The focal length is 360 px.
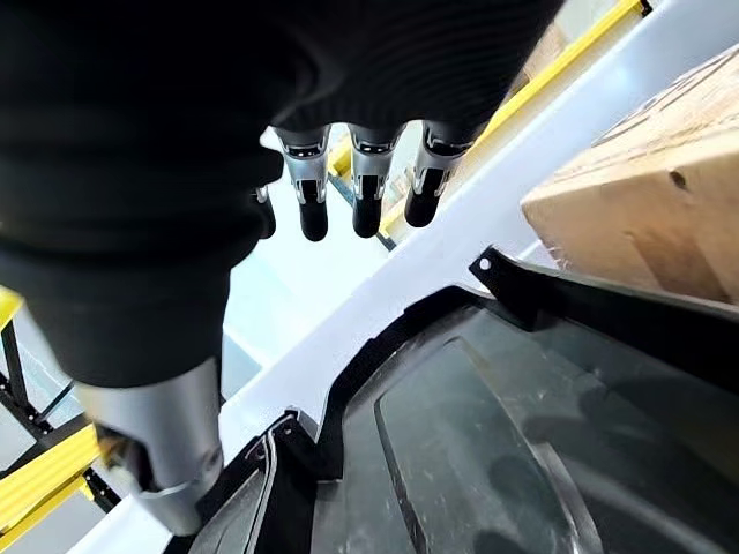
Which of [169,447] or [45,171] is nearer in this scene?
[45,171]

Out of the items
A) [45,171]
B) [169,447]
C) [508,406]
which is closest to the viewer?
[45,171]

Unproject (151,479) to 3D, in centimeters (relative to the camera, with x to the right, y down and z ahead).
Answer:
(-4.3, 4.0, 8.0)

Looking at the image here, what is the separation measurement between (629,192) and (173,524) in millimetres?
188

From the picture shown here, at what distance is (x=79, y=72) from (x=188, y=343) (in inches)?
1.63

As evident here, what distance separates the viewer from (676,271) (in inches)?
5.60

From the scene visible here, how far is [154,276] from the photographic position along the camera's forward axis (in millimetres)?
53

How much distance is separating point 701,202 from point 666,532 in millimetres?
95

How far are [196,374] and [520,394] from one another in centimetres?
13.8

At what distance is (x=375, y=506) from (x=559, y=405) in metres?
0.09

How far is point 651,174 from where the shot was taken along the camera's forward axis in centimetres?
12.8

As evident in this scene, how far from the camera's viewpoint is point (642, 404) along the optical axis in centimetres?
11.6

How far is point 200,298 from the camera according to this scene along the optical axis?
0.198ft

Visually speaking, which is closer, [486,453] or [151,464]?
[151,464]

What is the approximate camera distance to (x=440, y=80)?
7.1 cm

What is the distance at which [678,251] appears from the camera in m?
0.14

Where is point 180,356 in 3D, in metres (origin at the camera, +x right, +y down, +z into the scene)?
(-0.031, 0.011, 0.066)

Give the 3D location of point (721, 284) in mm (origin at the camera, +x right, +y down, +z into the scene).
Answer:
(125, -4, 123)

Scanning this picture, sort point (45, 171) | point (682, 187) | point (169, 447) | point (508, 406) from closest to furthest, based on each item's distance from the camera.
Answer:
point (45, 171), point (169, 447), point (682, 187), point (508, 406)

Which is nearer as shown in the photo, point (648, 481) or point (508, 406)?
point (648, 481)

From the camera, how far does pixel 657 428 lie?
107mm

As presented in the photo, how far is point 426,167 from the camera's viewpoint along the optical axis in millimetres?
141

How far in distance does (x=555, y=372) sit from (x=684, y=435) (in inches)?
2.13
